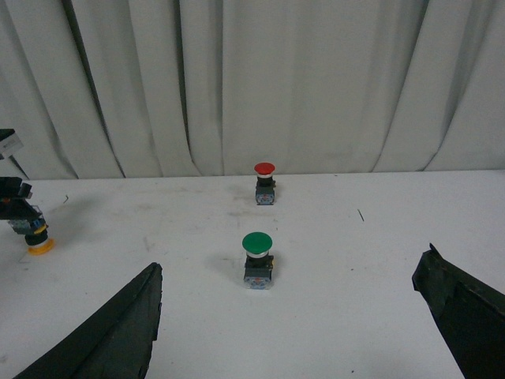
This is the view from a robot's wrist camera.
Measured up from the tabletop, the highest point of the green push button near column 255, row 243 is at 3.0 in.
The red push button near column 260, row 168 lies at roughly 22.7 in from the camera.
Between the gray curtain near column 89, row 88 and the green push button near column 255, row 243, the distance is 18.1 in.
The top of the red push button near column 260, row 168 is 3.0 in above the tabletop.
